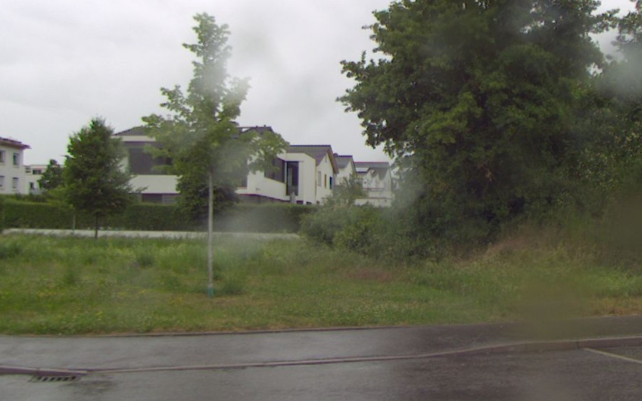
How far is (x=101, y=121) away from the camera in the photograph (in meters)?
35.4

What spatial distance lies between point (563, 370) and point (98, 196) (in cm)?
3002

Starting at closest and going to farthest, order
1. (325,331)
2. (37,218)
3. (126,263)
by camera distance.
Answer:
(325,331)
(126,263)
(37,218)

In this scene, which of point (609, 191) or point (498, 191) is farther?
point (498, 191)

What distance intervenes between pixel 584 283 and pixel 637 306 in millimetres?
1354

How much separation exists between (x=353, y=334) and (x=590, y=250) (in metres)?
8.89

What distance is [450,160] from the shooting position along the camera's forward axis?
1893 cm

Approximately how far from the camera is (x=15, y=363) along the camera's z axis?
8.49m

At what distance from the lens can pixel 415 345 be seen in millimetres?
9770

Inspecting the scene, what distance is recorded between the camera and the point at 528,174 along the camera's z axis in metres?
19.6

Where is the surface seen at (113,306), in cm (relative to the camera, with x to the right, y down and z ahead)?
(-343, 170, 1246)

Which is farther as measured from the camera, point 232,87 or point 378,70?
point 378,70

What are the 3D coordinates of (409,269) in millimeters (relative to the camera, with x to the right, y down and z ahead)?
(2153, 1608, 17946)

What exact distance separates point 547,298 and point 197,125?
745 centimetres

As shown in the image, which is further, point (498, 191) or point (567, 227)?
point (498, 191)

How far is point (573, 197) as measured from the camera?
19485 mm

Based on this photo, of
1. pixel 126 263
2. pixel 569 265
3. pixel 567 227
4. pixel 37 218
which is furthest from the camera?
pixel 37 218

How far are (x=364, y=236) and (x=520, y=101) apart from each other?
23.3 ft

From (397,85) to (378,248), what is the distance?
16.6ft

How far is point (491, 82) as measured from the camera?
60.3ft

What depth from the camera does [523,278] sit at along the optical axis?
49.8 feet

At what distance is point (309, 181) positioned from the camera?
64848mm

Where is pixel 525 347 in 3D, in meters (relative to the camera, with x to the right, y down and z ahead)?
(2.70, 1.87, 9.68)
